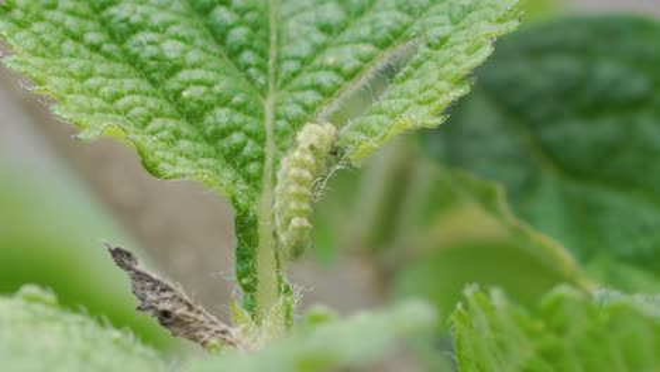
The width of the caterpillar body segment at (301, 186) is 0.3 centimetres.
The width of the brown dried leaf at (175, 306) is 0.3 centimetres.
The longest measurement of the caterpillar body segment at (301, 186) is around 1.2 centimetres.
The camera sees the brown dried leaf at (175, 306) at a depth of 14.5 centimetres.
